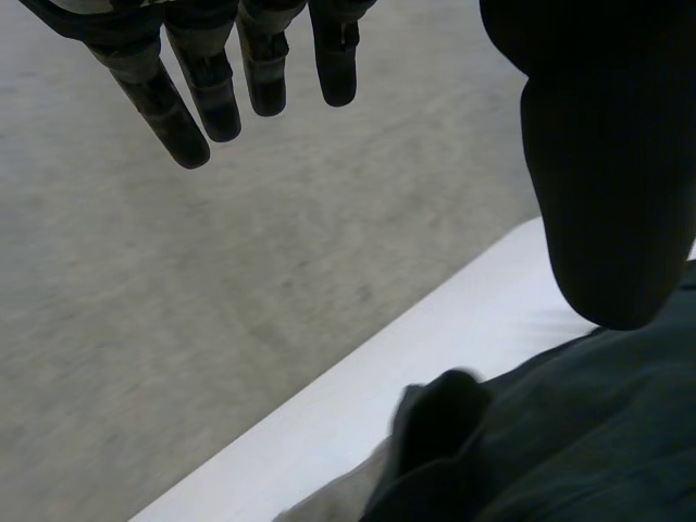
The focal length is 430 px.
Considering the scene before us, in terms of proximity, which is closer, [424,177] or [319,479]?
[319,479]

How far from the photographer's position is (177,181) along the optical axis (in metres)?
0.604

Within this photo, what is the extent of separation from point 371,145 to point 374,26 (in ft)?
0.743

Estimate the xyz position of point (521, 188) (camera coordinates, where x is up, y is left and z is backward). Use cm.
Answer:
(17.0, -38.6, -95.2)

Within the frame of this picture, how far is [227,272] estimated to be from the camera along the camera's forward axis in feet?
2.066

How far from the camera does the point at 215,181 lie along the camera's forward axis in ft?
2.064

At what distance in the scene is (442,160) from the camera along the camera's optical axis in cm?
84.3

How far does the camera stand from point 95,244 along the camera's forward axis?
551mm

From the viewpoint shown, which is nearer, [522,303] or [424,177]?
[522,303]

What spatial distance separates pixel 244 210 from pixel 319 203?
0.127 m

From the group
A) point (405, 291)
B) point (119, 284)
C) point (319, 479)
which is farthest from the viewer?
point (405, 291)

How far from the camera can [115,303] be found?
55.8 centimetres

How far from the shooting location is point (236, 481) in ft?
1.701

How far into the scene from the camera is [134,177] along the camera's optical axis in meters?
0.578

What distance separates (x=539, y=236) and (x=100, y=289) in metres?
0.745

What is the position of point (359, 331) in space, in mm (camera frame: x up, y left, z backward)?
(-113, -18, -728)

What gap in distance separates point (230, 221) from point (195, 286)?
109mm
